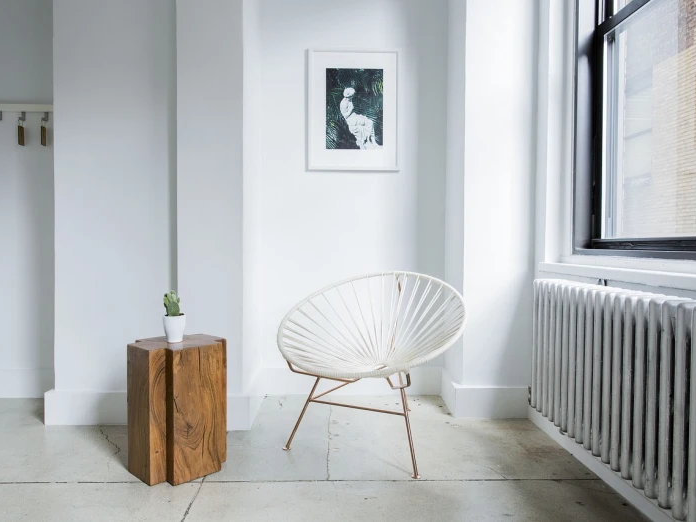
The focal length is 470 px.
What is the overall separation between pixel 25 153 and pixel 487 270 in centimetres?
268

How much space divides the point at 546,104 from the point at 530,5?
545 millimetres

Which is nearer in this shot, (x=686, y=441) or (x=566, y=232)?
(x=686, y=441)

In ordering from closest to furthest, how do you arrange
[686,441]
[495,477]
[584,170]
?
[686,441] → [495,477] → [584,170]

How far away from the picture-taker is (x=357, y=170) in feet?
9.27

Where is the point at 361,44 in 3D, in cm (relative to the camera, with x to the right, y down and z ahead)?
(8, -129, 282)

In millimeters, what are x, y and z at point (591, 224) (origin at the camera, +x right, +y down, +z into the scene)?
(1150, -172, 2257)

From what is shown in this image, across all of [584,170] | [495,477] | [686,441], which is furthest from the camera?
[584,170]

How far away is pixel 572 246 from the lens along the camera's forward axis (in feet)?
7.49

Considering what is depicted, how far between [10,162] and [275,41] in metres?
1.69

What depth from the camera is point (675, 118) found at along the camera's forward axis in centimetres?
177

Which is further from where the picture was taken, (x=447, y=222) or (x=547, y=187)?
(x=447, y=222)

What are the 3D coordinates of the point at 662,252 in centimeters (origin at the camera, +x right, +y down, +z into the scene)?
(110, -3, 167)

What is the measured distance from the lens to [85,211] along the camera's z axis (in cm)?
233

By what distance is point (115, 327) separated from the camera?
7.70 ft

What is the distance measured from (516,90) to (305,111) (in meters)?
1.18

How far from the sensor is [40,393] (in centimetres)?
271

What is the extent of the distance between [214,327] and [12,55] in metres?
2.02

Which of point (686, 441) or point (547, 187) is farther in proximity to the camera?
point (547, 187)

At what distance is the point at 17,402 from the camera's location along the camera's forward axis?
8.55 feet

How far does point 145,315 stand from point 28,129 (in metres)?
1.35

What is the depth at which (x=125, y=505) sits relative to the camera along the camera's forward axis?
1605mm

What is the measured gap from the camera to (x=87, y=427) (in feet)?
7.51
